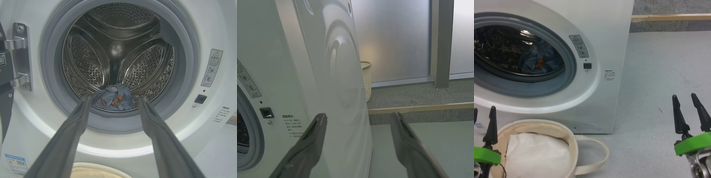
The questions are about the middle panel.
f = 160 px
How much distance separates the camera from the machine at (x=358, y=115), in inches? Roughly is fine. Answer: 22 inches.
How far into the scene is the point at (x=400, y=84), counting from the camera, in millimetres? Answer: 1191 millimetres.
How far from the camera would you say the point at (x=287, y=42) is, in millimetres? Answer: 227 millimetres.
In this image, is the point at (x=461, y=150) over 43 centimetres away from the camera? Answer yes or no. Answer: Yes.
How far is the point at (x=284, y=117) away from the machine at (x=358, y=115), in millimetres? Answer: 321 millimetres.
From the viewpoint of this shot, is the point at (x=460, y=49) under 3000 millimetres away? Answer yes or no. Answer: Yes.
